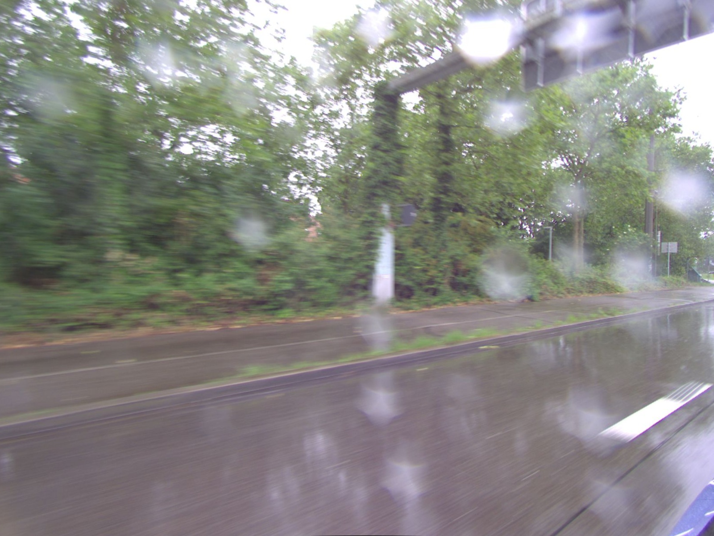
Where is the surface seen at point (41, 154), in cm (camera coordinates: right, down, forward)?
(-662, -230, 945)

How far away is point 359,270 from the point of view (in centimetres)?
1246

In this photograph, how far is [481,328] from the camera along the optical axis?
888cm

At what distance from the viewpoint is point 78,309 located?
25.3 feet

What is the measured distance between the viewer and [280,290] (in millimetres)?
10240

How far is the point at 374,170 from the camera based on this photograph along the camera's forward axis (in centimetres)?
1223

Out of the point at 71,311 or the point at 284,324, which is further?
the point at 284,324

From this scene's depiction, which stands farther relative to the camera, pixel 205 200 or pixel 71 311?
pixel 205 200

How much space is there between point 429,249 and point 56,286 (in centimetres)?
1047

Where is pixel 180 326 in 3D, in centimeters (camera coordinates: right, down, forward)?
(-339, 108, 860)

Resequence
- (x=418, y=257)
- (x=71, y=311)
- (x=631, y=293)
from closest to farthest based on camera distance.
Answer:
(x=71, y=311) → (x=418, y=257) → (x=631, y=293)

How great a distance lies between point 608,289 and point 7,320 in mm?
23187

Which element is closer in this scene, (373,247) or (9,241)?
(9,241)

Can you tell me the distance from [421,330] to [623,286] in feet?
62.8

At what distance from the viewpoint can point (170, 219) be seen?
33.2 ft

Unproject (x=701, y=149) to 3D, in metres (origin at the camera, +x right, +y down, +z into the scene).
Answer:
(30.35, -10.01, 38.08)

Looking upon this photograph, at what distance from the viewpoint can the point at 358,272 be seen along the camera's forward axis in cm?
1204

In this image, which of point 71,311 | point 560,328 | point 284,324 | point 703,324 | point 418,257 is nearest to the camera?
point 71,311

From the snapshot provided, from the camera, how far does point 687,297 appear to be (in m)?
19.6

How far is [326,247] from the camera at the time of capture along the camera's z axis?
1151 centimetres

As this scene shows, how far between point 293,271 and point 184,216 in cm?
261

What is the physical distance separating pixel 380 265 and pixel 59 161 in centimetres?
797

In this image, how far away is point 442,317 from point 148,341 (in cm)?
675
